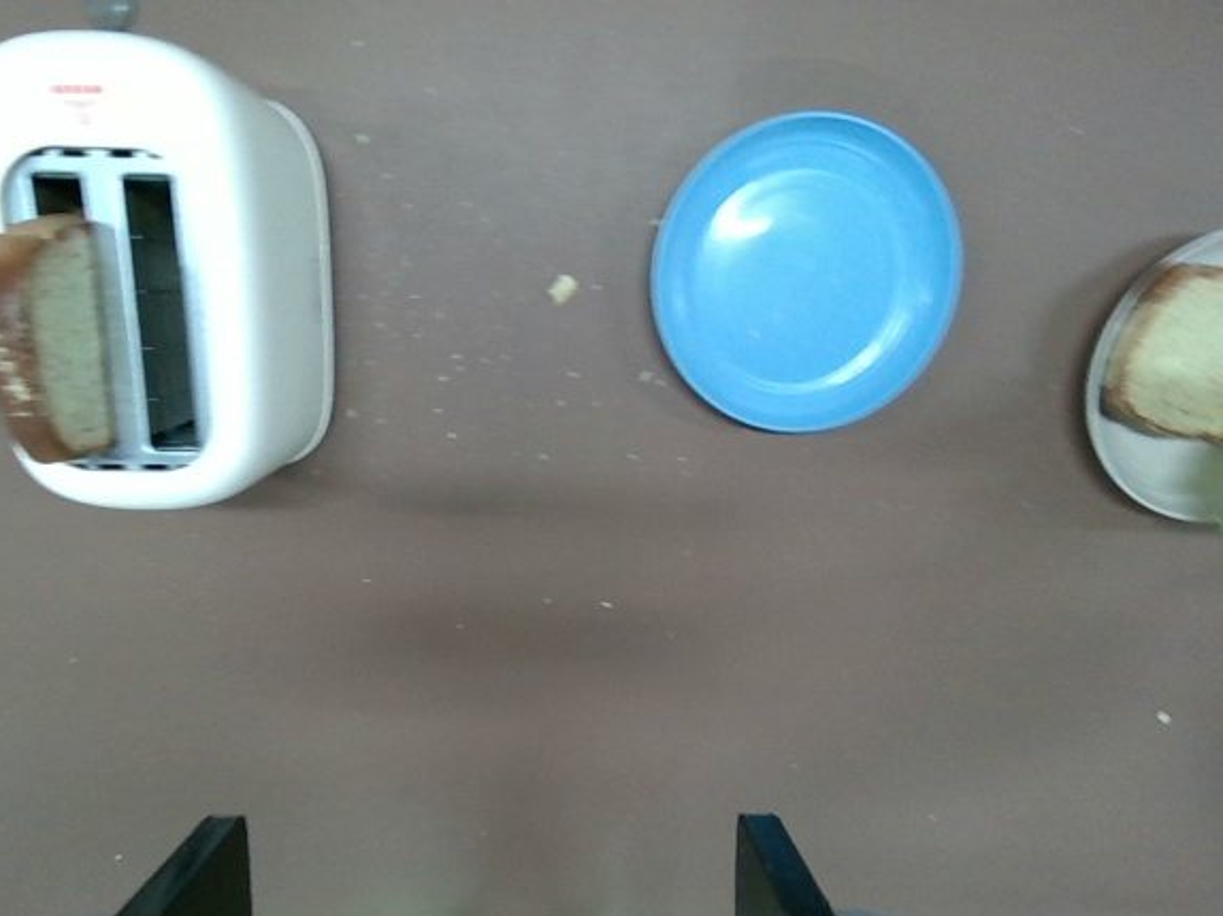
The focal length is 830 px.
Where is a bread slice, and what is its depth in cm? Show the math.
Location: (37, 271)
Endpoints: (30, 219), (55, 461)
Apparent size = sqrt((55 - 30)^2 + (461 - 219)^2) = 243 px
Real size ≈ 10.3 cm
Distance from the camera = focal length * real size / apparent size = 830 * 10.3 / 243 = 35.2 cm
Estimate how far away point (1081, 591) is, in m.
0.62
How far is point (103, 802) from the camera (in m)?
0.65
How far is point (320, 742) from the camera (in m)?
0.64
